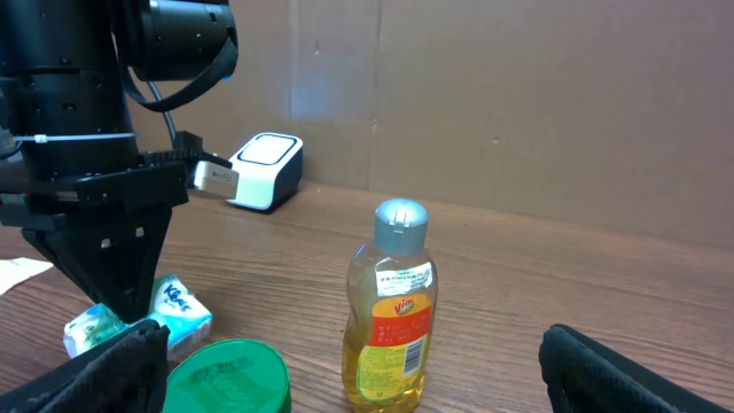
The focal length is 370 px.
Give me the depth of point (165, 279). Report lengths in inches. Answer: 10.8 in
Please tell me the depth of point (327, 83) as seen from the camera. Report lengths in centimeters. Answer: 60.6 cm
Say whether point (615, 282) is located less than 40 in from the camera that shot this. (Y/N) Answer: Y
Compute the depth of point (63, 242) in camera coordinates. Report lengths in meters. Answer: 0.199 m
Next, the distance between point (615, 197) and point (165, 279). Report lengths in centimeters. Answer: 60.3 cm
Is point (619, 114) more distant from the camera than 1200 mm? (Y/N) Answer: N
